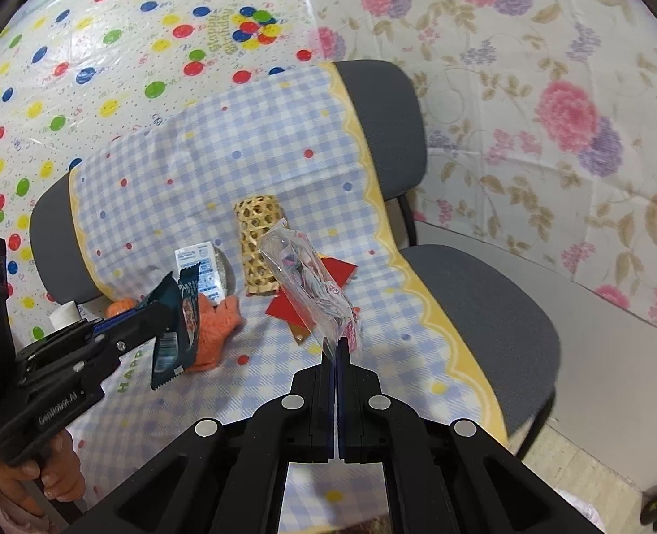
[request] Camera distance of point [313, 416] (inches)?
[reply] 2.9in.
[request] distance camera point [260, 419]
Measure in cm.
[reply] 6.8cm.
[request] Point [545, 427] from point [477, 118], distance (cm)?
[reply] 75.2cm.
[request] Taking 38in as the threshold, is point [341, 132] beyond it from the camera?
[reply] No.
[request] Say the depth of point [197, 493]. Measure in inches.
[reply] 1.6in.
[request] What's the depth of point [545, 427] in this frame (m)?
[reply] 0.457m.
